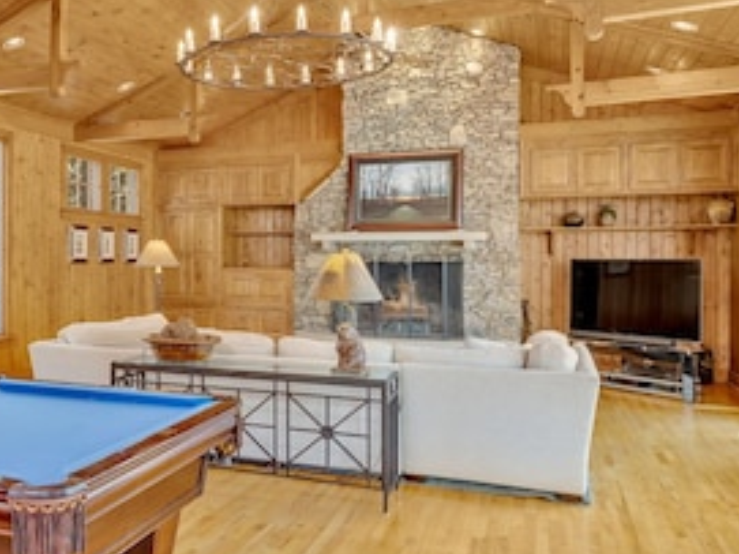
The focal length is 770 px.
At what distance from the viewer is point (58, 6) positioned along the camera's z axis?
5.73 m

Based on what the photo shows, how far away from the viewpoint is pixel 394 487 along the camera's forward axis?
15.6 feet

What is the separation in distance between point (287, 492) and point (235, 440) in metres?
1.69

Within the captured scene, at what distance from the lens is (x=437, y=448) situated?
4.92 meters

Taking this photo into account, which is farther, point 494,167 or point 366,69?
point 494,167

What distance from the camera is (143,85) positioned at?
8515 mm

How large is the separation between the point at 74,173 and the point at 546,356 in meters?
6.12

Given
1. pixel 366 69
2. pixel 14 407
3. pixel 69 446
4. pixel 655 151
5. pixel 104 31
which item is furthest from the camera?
pixel 655 151

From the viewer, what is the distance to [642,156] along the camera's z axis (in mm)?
9499

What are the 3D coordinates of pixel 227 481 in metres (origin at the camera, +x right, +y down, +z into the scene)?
(-0.91, 1.28, 4.75)

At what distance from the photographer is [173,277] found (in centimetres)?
1041

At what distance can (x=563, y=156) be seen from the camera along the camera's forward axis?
9.75 m

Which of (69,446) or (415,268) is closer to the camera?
(69,446)

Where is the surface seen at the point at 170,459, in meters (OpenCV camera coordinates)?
(-0.63, 0.58, 2.35)

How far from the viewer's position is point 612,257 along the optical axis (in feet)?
31.8

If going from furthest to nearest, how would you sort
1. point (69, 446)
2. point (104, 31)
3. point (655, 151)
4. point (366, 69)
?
point (655, 151)
point (104, 31)
point (366, 69)
point (69, 446)

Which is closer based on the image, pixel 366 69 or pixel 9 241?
pixel 366 69

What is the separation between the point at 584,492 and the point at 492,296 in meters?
4.76

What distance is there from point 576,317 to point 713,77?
11.1 feet

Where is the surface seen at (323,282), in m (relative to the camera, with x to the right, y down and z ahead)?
(-0.33, 0.03, 4.96)

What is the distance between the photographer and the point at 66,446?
7.40 ft

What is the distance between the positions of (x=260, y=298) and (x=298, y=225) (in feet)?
3.71

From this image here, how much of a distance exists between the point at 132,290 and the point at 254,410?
5243mm
